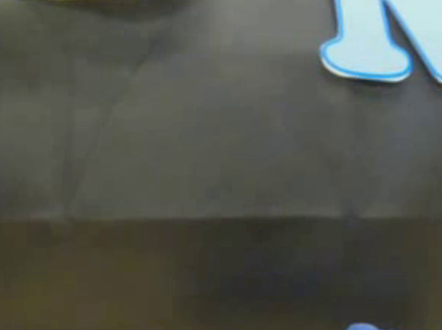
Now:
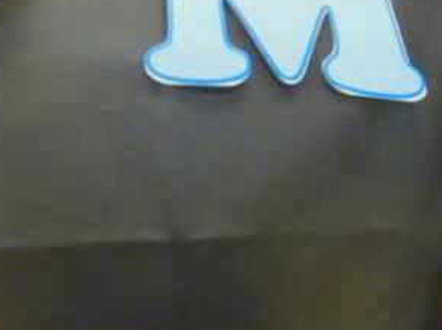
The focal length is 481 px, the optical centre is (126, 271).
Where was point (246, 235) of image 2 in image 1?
[408, 218]
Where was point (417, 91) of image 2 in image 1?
out of view
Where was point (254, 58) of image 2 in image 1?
[413, 56]
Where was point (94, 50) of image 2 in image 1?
[271, 39]
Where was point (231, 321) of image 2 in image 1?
[390, 297]
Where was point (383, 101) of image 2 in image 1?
out of view
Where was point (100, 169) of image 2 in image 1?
[285, 150]
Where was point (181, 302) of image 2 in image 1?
[350, 276]
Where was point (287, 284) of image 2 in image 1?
[438, 264]
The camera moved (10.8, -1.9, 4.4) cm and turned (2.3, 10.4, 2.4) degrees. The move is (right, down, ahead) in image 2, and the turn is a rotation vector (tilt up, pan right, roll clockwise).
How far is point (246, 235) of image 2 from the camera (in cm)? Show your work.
Match in image 1: (408, 218)
Lens distortion: too large to triangulate
Depth ≈ 53.1 cm
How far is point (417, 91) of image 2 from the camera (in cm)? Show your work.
Match in image 1: out of view, so can't triangulate
Depth ≈ 51.0 cm
